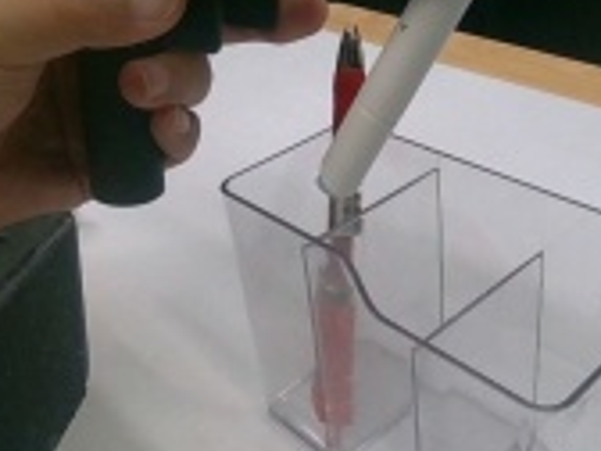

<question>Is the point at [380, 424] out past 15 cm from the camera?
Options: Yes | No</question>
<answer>Yes</answer>
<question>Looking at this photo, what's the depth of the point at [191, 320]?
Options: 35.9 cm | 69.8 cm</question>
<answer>35.9 cm</answer>
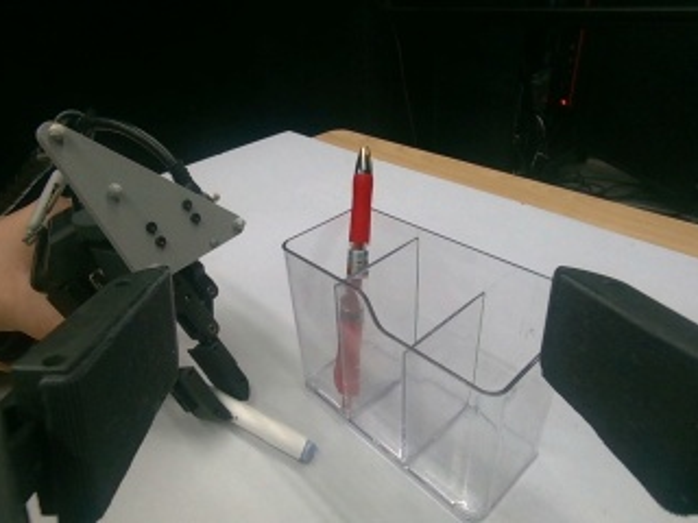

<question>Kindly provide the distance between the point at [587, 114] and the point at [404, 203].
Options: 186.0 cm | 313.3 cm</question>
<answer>186.0 cm</answer>
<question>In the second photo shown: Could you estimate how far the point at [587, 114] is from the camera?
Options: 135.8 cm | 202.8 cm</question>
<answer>202.8 cm</answer>
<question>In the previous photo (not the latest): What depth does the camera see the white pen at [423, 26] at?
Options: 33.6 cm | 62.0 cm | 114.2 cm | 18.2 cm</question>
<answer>18.2 cm</answer>
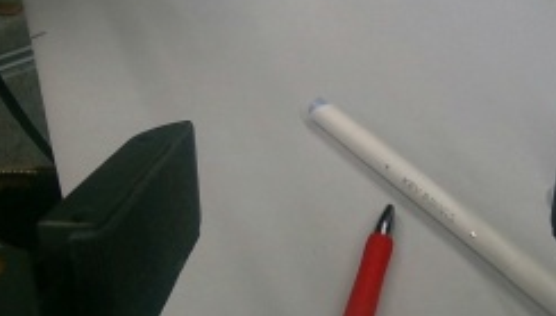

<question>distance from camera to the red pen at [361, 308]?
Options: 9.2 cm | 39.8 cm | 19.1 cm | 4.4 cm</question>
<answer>19.1 cm</answer>
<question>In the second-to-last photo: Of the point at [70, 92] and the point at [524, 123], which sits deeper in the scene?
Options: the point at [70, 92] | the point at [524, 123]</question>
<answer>the point at [524, 123]</answer>
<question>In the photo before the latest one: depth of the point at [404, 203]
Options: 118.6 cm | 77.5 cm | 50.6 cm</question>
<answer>50.6 cm</answer>
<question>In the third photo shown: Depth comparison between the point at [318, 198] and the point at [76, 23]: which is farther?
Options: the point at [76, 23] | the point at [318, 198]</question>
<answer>the point at [76, 23]</answer>
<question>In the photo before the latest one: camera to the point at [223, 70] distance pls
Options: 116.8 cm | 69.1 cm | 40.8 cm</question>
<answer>116.8 cm</answer>
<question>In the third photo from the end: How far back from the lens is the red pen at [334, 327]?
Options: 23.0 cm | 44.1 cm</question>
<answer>23.0 cm</answer>
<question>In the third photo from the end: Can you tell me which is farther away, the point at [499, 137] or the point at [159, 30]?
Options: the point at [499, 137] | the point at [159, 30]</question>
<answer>the point at [499, 137]</answer>
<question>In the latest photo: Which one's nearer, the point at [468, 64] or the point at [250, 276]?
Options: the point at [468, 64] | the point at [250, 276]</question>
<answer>the point at [250, 276]</answer>
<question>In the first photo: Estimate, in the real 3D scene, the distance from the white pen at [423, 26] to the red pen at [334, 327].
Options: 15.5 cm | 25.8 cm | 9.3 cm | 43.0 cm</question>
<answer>9.3 cm</answer>
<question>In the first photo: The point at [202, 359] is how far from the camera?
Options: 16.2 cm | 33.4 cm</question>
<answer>33.4 cm</answer>
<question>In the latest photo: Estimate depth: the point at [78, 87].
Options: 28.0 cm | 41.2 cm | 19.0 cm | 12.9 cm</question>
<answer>28.0 cm</answer>
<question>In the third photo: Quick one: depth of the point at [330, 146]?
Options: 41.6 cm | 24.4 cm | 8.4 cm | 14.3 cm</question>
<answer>24.4 cm</answer>
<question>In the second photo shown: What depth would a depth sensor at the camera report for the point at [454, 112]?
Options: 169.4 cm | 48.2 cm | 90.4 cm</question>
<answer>169.4 cm</answer>
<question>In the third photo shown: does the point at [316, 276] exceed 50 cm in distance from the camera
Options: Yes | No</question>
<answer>No</answer>
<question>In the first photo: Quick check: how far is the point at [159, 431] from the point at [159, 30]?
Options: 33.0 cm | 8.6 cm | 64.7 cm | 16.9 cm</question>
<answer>16.9 cm</answer>
